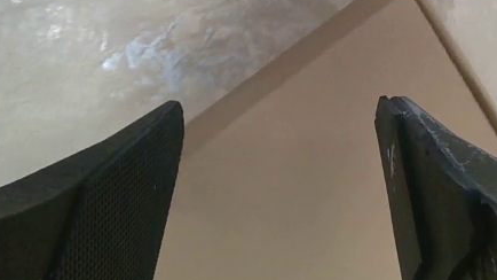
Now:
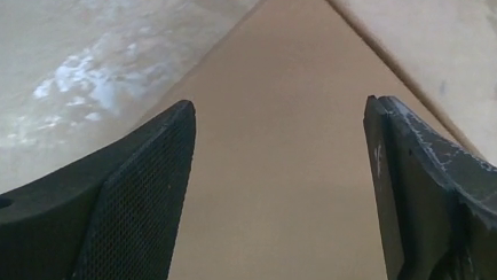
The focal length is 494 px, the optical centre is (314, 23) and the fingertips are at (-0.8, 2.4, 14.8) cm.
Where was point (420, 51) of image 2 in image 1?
out of view
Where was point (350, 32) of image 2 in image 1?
[441, 52]
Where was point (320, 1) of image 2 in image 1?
[416, 13]
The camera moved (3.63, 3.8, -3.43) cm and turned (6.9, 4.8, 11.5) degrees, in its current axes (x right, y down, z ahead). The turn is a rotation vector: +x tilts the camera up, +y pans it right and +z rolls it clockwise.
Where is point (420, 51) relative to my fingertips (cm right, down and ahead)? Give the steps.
In image 1: out of view, so can't triangulate
Depth by eye ≈ 39.1 cm
Right of the camera = (x - centre x) × depth / focal length = (420 - 314) × 39.1 / 494 = 8.4 cm
Down from the camera = (y - centre y) × depth / focal length = (51 - 23) × 39.1 / 494 = 2.2 cm
Offset = (right, down, depth) - fingertips = (8.4, 2.2, 39.1) - (-0.8, 2.4, 14.8) = (9.2, -0.2, 24.3) cm
Between the fingers? no
